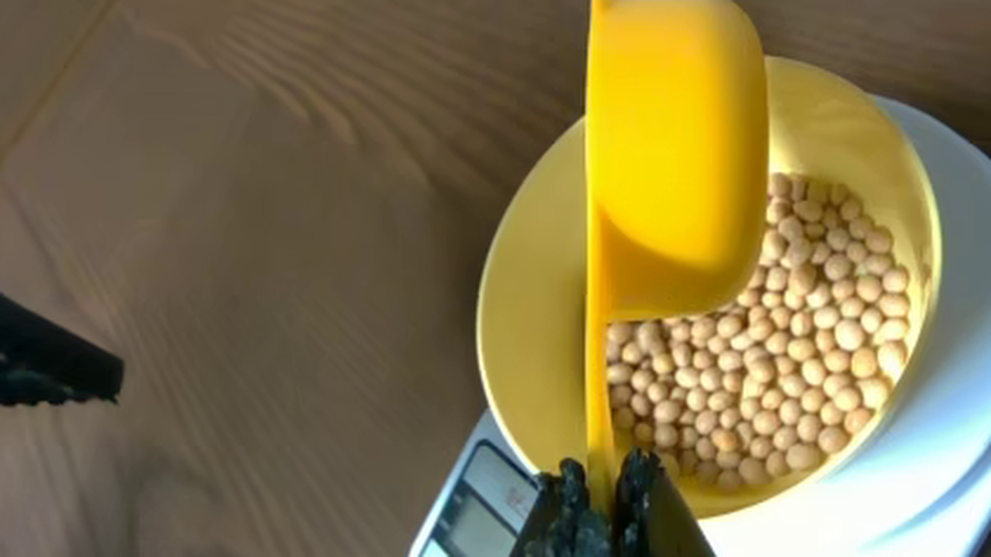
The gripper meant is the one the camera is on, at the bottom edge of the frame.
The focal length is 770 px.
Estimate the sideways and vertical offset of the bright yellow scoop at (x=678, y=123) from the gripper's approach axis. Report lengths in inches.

It's 0.5 inches to the right and 1.7 inches up.

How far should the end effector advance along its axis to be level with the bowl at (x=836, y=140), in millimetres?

Around 114 millimetres forward.

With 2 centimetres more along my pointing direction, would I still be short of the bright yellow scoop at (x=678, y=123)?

yes

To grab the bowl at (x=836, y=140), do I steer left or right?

Confirmed: right.

